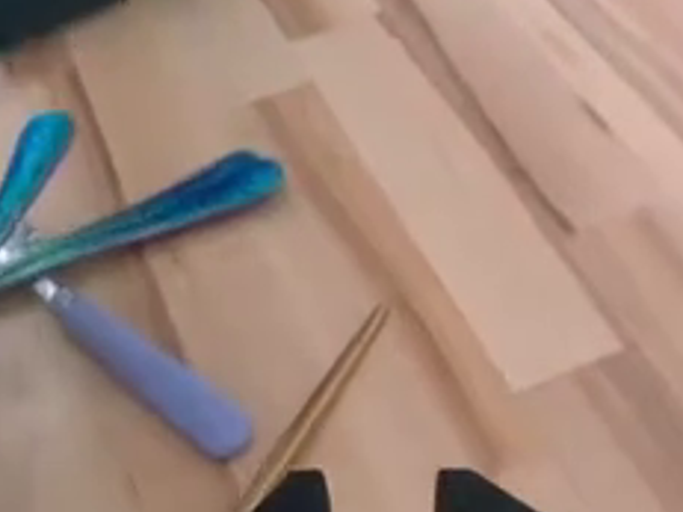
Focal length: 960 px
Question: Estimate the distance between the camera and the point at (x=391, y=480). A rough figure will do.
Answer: ~11 inches

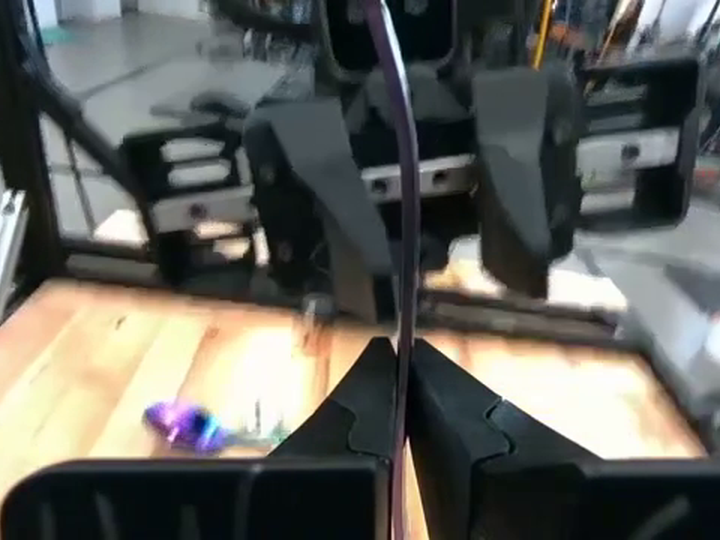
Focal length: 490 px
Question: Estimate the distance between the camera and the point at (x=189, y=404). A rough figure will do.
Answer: ~17 inches

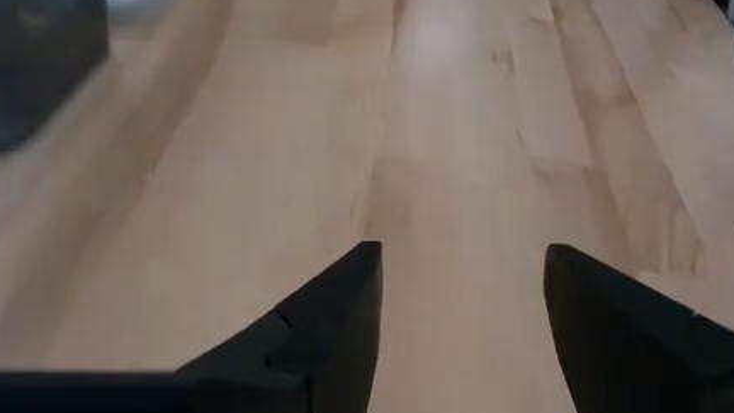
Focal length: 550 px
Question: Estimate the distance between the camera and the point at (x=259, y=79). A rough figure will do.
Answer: ~14 inches

